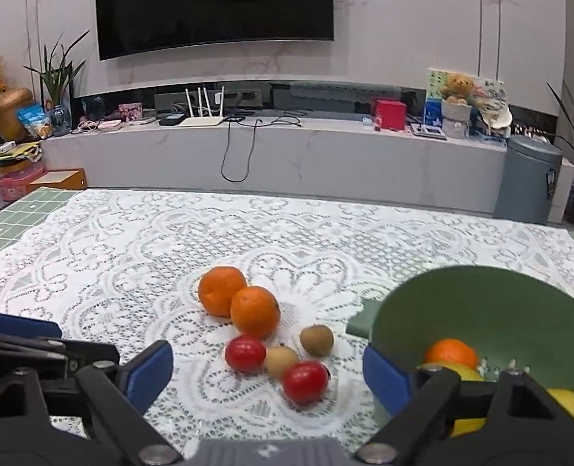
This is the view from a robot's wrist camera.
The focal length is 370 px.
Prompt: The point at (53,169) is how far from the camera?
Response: 71.7 in

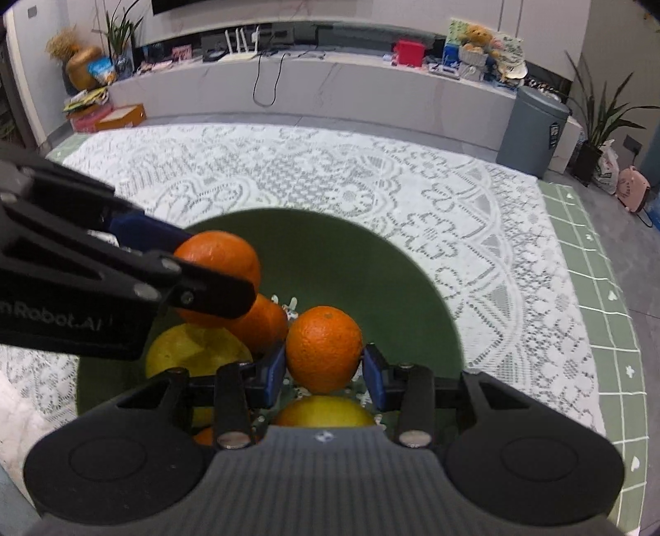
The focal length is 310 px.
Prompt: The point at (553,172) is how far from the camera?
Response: 47.1 in

